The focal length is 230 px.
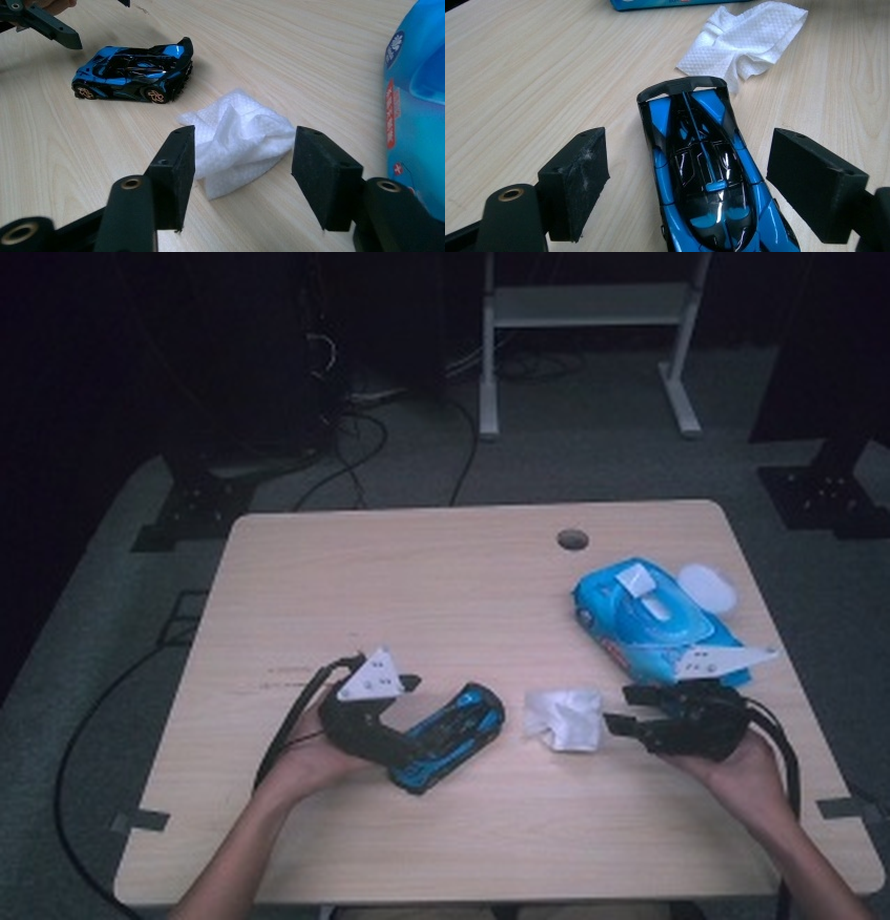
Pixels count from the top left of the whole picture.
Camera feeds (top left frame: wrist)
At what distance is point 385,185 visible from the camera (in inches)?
2.64

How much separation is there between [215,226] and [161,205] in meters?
0.089

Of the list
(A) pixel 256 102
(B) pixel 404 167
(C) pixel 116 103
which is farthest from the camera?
(C) pixel 116 103

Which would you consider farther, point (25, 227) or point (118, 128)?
point (118, 128)

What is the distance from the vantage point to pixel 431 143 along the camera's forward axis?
0.109 m

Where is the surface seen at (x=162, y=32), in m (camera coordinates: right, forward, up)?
(-0.083, 0.322, 0.134)

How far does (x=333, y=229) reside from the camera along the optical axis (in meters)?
0.076

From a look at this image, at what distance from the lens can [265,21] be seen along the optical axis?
294 mm

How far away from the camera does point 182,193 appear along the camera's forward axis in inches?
3.08

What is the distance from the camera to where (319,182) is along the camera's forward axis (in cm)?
8.1

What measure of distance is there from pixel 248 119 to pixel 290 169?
48 mm

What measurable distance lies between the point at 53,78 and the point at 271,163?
30.1 cm

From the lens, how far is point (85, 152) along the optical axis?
20.9cm

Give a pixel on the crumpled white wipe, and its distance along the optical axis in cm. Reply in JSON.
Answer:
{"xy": [239, 139], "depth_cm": 14.7}

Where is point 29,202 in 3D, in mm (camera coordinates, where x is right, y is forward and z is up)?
(-158, 187, -62)

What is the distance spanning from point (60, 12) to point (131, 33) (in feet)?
0.291

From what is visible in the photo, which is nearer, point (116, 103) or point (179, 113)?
point (179, 113)

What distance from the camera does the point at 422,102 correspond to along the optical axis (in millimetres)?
124
